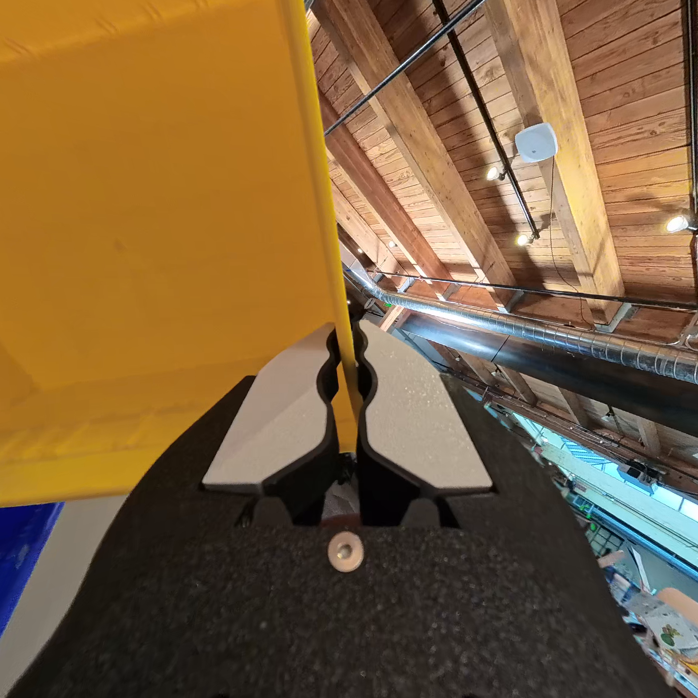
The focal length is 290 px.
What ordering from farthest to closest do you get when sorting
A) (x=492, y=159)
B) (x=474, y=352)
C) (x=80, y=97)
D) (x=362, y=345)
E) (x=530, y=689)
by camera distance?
(x=474, y=352), (x=492, y=159), (x=80, y=97), (x=362, y=345), (x=530, y=689)

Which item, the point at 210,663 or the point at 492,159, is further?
the point at 492,159

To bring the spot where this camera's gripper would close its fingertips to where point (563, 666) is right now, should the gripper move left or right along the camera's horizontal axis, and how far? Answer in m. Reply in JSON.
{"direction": "right", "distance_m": 0.029}

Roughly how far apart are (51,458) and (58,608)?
183 mm

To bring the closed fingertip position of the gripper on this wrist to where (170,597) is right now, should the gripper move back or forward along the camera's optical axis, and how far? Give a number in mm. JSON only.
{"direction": "back", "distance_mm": 99}

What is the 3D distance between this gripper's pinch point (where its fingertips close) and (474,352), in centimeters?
495.2

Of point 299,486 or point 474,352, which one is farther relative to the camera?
point 474,352

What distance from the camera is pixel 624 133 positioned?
2055 millimetres

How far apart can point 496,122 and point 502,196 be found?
2.542 feet

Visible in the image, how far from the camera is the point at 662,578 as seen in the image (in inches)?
176.29

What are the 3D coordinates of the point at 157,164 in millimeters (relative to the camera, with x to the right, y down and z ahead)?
(-103, -99, 157)

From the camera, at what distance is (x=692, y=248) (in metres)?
2.384

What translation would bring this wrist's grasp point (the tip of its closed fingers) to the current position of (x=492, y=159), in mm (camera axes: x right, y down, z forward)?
(1395, -1841, 2711)

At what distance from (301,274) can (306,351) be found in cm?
9.6

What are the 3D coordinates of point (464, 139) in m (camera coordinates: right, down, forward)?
(1.129, -2.050, 2.865)

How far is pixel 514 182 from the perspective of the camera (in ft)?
9.238

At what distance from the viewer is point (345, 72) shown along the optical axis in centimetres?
306.1

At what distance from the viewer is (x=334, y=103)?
11.619 ft

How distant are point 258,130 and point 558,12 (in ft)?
9.322

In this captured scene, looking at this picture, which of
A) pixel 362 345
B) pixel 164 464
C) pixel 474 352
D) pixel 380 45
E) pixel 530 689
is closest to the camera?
pixel 530 689

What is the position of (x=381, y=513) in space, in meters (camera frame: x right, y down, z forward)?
(0.018, 0.090, 0.160)

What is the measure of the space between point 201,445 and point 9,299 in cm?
23.2

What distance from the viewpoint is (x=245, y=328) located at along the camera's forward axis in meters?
0.202

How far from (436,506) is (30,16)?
0.239 metres

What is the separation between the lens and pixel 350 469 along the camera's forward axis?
3.168 m

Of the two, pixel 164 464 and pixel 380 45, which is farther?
pixel 380 45

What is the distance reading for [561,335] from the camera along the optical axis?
3.266 meters
